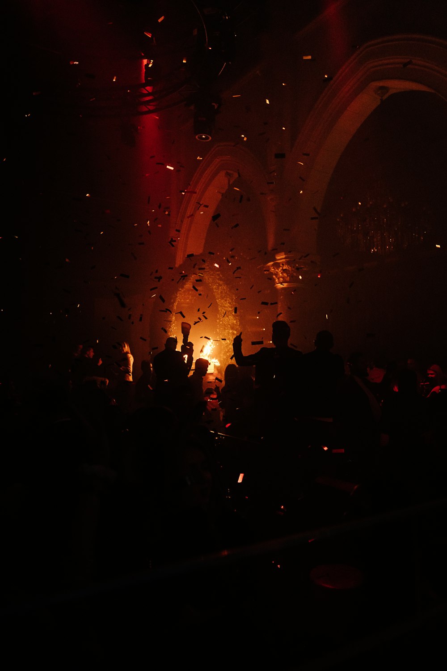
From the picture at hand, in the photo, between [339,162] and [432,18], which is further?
[339,162]

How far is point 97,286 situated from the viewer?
1210cm

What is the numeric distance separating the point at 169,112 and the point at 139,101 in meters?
5.41

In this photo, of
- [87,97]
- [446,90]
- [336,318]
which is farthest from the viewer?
[336,318]

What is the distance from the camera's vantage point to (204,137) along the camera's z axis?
810cm

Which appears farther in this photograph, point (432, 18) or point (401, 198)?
point (401, 198)

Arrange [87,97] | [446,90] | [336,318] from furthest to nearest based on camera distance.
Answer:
[336,318] > [87,97] > [446,90]

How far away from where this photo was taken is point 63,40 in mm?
9062

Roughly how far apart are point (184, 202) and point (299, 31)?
476 centimetres

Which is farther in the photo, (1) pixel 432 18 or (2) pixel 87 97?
(2) pixel 87 97

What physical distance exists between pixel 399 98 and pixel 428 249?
105 inches

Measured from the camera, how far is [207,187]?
11.4 m

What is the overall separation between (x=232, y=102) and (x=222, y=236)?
338 cm

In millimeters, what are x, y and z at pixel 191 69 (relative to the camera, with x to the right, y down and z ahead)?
(-430, -3522, 6746)

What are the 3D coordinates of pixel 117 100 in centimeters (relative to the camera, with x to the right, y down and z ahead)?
(-164, -364, 789)

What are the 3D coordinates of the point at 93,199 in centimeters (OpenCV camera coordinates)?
(-317, -331, 1241)

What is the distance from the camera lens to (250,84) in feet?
32.9

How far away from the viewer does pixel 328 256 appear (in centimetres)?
1031

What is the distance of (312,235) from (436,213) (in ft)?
6.43

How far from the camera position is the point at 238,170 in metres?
10.4

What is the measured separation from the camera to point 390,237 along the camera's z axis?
8461 millimetres

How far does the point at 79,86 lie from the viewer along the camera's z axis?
859cm

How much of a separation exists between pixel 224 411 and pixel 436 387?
8.74 feet
